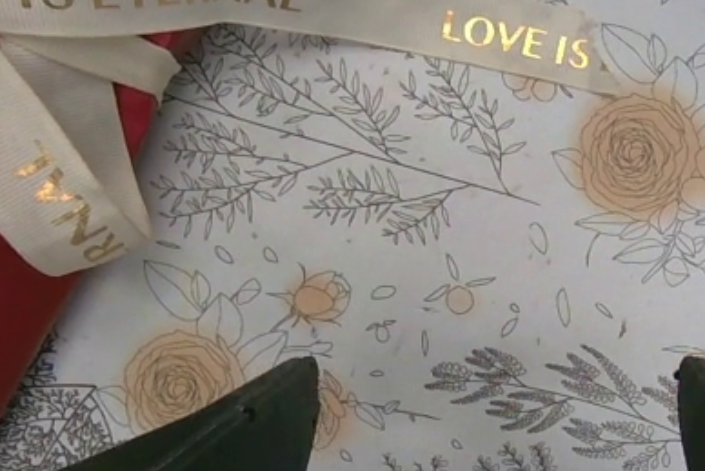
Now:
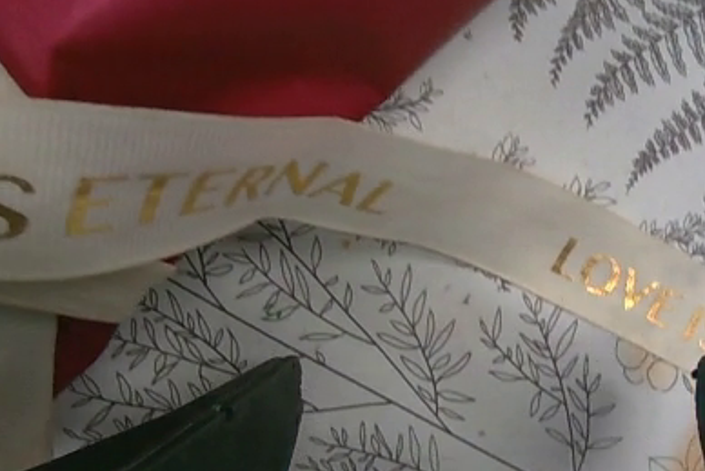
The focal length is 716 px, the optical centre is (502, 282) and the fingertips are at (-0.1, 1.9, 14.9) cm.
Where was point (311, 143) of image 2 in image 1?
out of view
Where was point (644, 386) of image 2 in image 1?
[531, 101]
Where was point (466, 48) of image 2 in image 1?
out of view
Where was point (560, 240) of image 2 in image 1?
[441, 14]
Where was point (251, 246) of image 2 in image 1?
[239, 71]
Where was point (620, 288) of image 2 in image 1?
[496, 37]
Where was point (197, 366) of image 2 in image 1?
[226, 156]
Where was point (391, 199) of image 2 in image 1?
out of view
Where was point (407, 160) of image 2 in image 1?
out of view
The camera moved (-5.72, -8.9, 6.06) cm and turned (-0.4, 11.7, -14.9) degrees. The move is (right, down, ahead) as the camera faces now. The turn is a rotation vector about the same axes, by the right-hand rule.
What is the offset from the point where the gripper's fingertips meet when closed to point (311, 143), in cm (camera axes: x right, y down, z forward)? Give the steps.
In image 1: out of view, so can't triangulate
Estimated depth ≈ 11.2 cm
Right of the camera = (x − centre x) × depth / focal length = (311 − 502) × 11.2 / 716 = -3.0 cm
Down from the camera = (y − centre y) × depth / focal length = (143 − 282) × 11.2 / 716 = -2.2 cm
From the fingertips = (right, down, depth) − fingertips = (-3.0, -2.2, 11.2) − (-0.1, 1.9, 14.9) = (-2.9, -4.1, -3.7) cm
If I closed now, would that point be between the fingertips? no
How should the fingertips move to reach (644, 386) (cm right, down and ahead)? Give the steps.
In image 1: (531, 101)
Lens distortion: small
With the camera's turn undone = (531, 101) rotated by (0.4, -11.7, 14.9) degrees = (432, 89)
Disparity in y = 89 − 386 = -297 px
Pixels from centre = 89 − 282 = -193 px
Depth = (focal length × move down − pixels from centre × move ahead) / disparity = (716 × (-8.9) − (-193) × 6.06) / (-297) = (-6372.4 − (-1169.58)) / (-297) = -5202.82 / (-297) = 17.5 cm
Right of the camera = (x − centre x) × depth / focal length = (644 − 502) × 17.5 / 716 = 3.5 cm
Down from the camera = (y − centre y) × depth / focal length = (386 − 282) × 17.5 / 716 = 2.5 cm
From the fingertips = (right, down, depth) − fingertips = (3.5, 2.5, 17.5) − (-0.1, 1.9, 14.9) = (3.6, 0.6, 2.6) cm
If I closed now, would that point be between the fingertips? no
